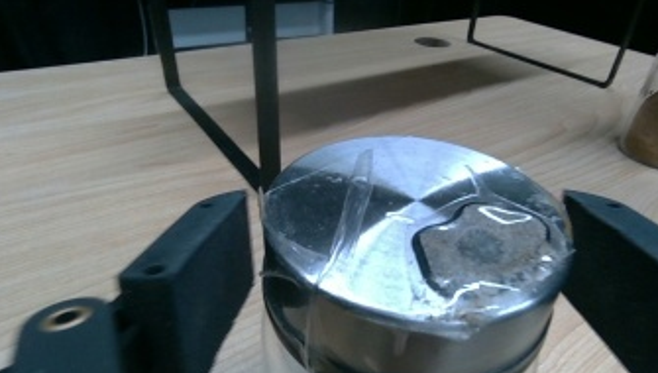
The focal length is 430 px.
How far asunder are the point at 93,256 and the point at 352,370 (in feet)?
0.553

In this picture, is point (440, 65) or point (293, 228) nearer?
point (293, 228)

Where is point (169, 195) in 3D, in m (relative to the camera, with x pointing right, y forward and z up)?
(-0.086, 0.240, -0.005)

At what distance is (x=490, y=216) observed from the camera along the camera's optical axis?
7.5cm

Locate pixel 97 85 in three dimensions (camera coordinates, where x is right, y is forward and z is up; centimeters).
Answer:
(-19.3, 37.1, 8.4)

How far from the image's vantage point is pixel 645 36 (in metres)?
1.064

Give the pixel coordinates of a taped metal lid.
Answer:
(415, 242)

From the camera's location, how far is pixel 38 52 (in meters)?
1.765

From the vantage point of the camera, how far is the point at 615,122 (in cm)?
31.8

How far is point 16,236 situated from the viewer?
212mm

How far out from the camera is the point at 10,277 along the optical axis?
19.0 centimetres

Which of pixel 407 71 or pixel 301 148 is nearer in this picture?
pixel 301 148

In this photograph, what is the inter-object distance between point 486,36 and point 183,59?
1.153 feet

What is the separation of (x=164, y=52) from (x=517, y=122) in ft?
0.927

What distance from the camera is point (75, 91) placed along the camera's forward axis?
0.360 metres

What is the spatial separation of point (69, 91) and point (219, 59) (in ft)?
0.404

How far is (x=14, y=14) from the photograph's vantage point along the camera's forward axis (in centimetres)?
167.7

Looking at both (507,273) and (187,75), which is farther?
(187,75)
